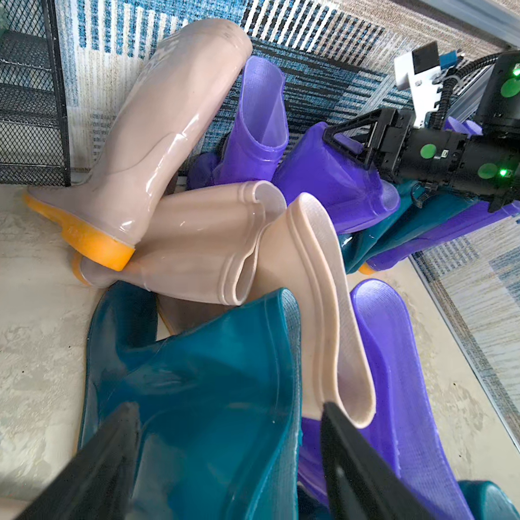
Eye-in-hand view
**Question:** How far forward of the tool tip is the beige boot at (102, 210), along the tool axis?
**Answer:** Roughly 8.8 inches ahead of the tips.

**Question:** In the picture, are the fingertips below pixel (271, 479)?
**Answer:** No.

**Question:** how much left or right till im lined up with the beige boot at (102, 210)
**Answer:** Roughly 5.2 inches to the left for the beige boot at (102, 210).

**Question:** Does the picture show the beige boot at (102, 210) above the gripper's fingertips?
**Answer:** Yes.

